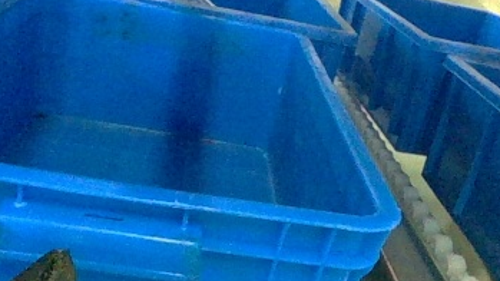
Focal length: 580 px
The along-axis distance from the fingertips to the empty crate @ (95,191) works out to 0.157m.
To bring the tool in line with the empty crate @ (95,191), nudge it left.
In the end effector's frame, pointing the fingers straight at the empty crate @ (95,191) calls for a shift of 0.090m left and 0.092m down.
